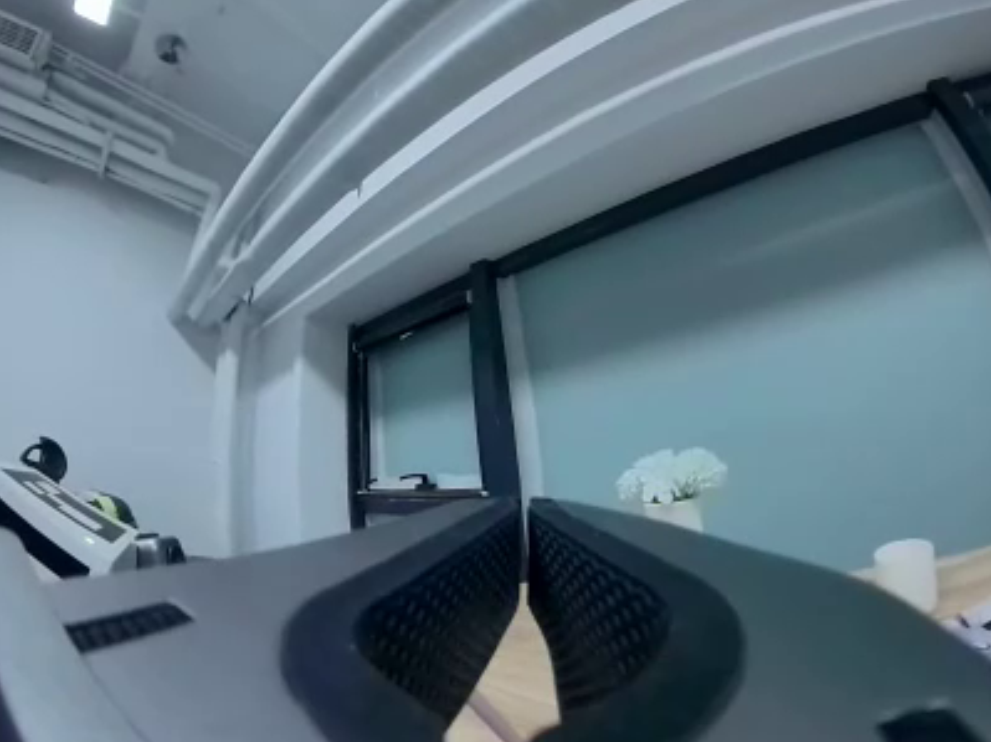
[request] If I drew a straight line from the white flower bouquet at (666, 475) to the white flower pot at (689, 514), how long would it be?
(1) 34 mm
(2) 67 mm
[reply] (2)
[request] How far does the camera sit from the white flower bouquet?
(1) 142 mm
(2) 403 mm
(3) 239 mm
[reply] (2)
